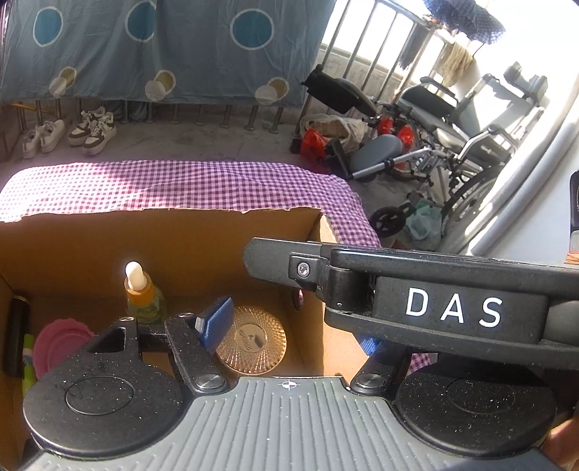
Input: Need the farther of the spot at column 325, row 129 and the spot at column 416, row 109 from the camera.
Output: the spot at column 325, row 129
Input: does the spot at column 453, row 118 sit closer to the lens than the spot at column 323, row 400 does
Output: no
Input: How far back from the lens is the spot at column 401, row 225?
Output: roughly 104.6 centimetres
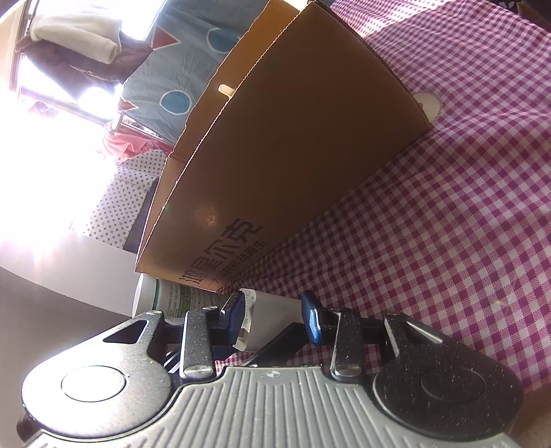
Input: Need the farther of the spot at column 124, row 208 and the spot at column 114, row 423 from the camera.
Output: the spot at column 124, row 208
Input: does the spot at column 189, row 49 sit closer to the lens than the spot at column 421, row 335 does
Output: no
Input: How far back from the lens is the spot at column 161, row 185?
Output: roughly 33.4 centimetres
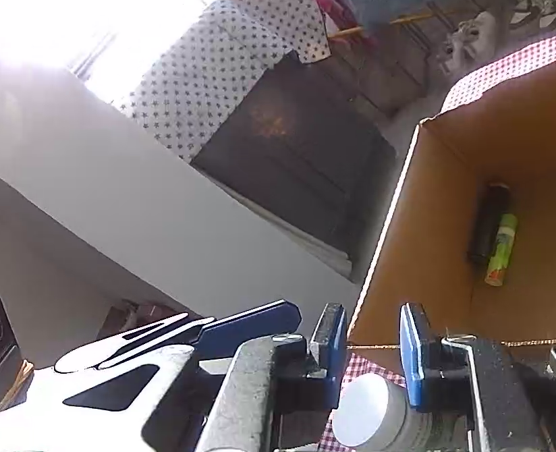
Input: Need the farther of the spot at column 507, row 29 and the spot at column 355, row 90 from the camera.
Output: the spot at column 355, row 90
Input: does the spot at column 142, row 275 sit closer to the lens than the spot at column 446, row 253 does
Output: no
Input: How far back from the lens is the spot at column 297, row 276?
Output: roughly 120.5 centimetres
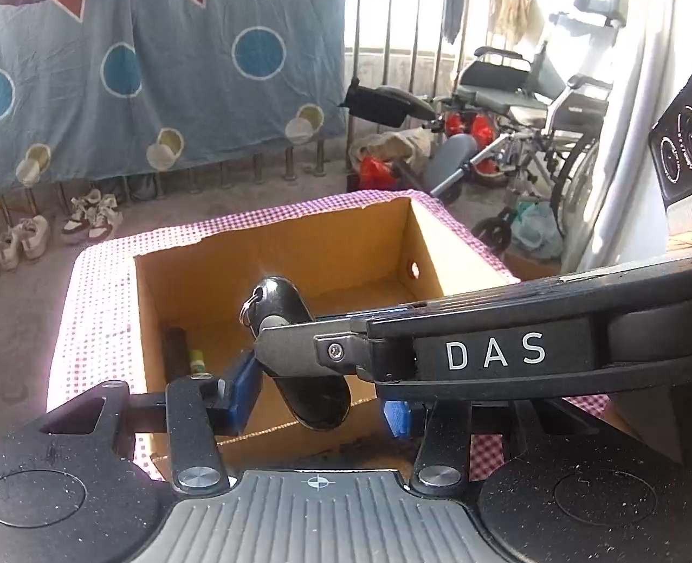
Input: Need the farther of the spot at column 422, row 107 and the spot at column 351, row 332 from the camera.
Output: the spot at column 422, row 107
Input: does the spot at column 225, row 11 sit closer to the lens than the spot at column 264, row 140 does
Output: yes
Input: How far back from the lens is the spot at column 568, row 1?
Output: roughly 123.1 centimetres
